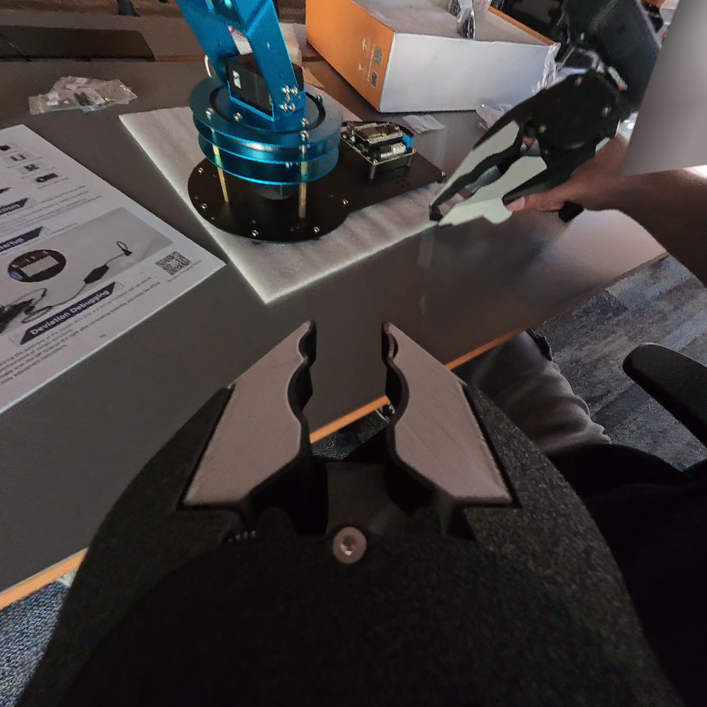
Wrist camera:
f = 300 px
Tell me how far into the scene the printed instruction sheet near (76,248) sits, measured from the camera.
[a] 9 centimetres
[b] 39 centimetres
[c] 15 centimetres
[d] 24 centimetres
d
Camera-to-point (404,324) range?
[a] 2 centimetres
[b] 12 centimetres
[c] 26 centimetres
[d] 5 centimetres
c
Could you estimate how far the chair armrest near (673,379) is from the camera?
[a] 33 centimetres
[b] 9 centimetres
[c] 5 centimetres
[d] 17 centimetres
a
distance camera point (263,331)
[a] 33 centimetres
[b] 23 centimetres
b
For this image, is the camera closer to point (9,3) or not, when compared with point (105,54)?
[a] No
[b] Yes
a
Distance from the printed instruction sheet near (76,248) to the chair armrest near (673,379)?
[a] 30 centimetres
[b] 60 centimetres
b
